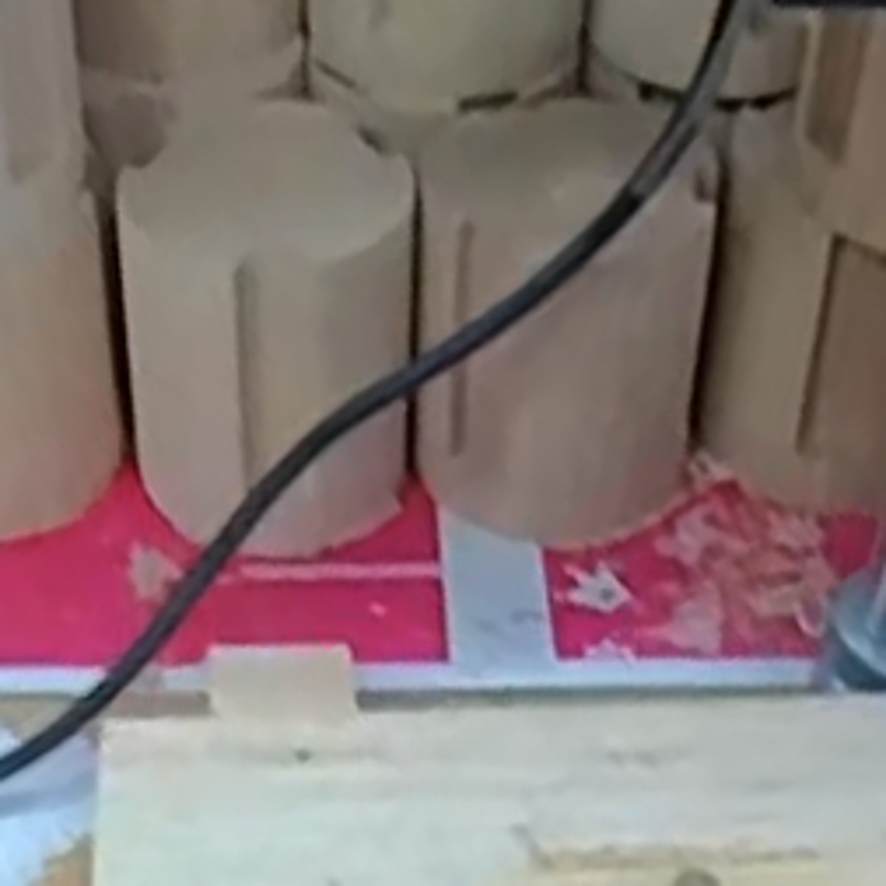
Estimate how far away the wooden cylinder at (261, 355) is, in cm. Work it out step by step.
Edges: (270, 100), (270, 558)
Actual span ≈ 12.7 cm
Span in the image = 558 - 100 = 458 px
Focal length ≈ 2080 px
Depth = focal length × actual span / span in the image = 2080 × 12.7 / 458 = 57.7 cm
